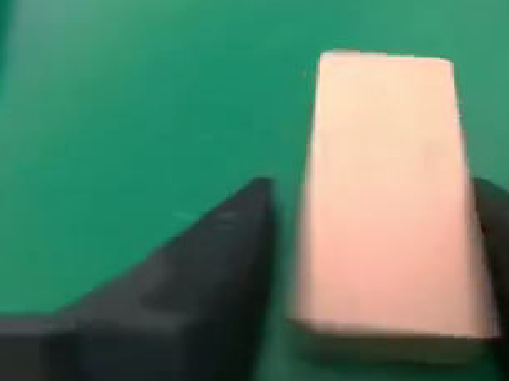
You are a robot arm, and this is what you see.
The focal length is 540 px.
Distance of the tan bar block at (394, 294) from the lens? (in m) 0.083
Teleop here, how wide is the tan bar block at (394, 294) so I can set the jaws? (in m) 0.029
